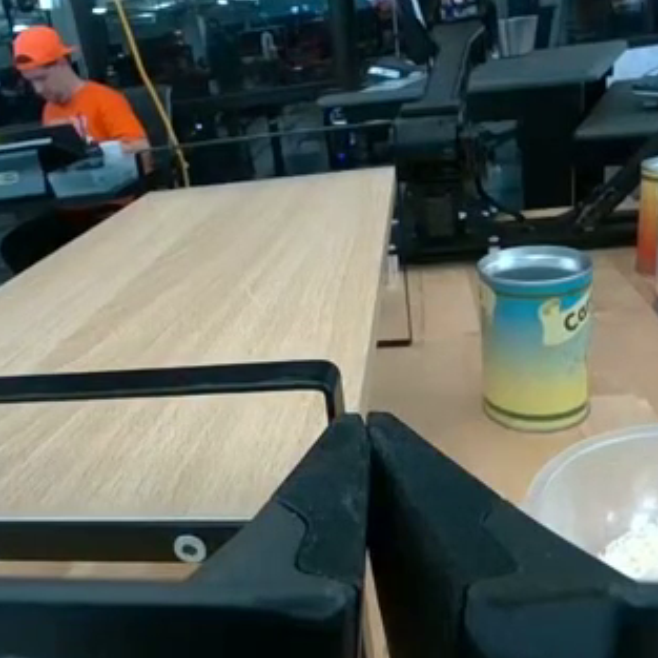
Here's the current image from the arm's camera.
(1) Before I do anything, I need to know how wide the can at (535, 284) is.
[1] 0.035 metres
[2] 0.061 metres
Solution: 2
